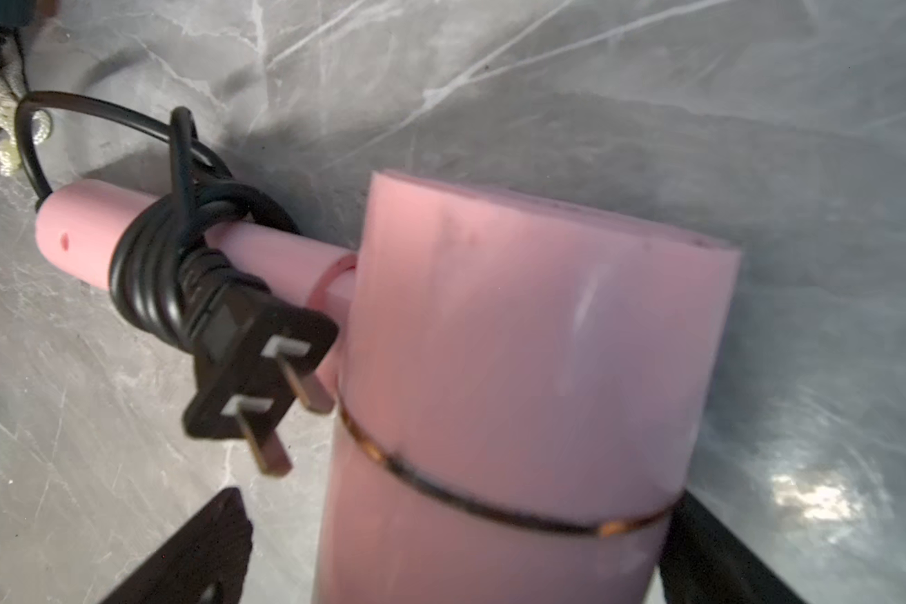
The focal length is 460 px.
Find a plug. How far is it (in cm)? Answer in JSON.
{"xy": [260, 342], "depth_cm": 8.2}
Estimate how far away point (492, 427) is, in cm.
6.3
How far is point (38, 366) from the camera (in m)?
0.212
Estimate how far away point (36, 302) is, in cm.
21.0
